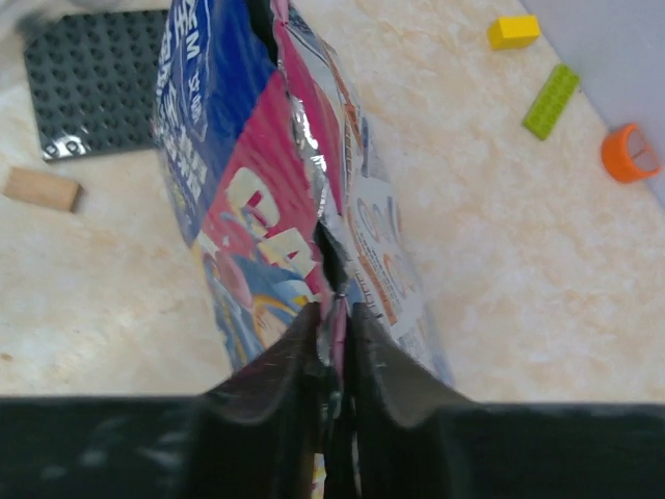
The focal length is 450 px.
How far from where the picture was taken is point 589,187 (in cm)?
50.4

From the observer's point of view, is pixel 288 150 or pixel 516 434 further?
pixel 288 150

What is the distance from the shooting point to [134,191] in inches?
15.55

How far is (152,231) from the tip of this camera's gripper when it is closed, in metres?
0.293

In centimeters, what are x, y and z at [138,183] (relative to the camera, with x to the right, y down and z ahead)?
(-16.8, -5.7, 39.7)

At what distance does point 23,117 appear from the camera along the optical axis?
1.261 feet

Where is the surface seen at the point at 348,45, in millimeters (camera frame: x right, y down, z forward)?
(17, -210, 462)

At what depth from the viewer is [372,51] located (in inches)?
18.39

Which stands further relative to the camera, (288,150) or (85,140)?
(85,140)

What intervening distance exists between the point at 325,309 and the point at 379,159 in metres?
0.338

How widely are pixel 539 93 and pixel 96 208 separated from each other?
1.555ft

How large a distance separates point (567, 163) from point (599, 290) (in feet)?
0.483

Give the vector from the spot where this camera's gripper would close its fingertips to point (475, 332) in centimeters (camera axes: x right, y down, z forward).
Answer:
(14.2, 6.2, 29.7)

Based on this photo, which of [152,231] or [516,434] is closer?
[516,434]

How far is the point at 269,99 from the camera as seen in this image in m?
0.126

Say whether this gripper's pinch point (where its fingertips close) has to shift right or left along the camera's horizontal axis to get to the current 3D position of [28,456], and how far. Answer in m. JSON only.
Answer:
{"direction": "left", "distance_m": 0.023}

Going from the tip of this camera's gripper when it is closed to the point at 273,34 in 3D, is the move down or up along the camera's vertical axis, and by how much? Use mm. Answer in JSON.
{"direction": "up", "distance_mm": 77}

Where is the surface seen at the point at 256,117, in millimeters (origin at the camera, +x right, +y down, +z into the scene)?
(-22, -39, 133)

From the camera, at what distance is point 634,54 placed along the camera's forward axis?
45.4cm

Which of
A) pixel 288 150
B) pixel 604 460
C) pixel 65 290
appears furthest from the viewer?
pixel 65 290

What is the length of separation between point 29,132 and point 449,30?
424mm

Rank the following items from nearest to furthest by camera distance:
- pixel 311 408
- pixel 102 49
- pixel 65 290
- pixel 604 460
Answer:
pixel 604 460
pixel 311 408
pixel 65 290
pixel 102 49

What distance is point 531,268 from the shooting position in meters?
0.471

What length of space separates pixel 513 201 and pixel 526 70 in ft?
0.524

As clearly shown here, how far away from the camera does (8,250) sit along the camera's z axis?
36.7 centimetres

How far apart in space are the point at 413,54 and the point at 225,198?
1.254 feet

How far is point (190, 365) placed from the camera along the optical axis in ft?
1.257
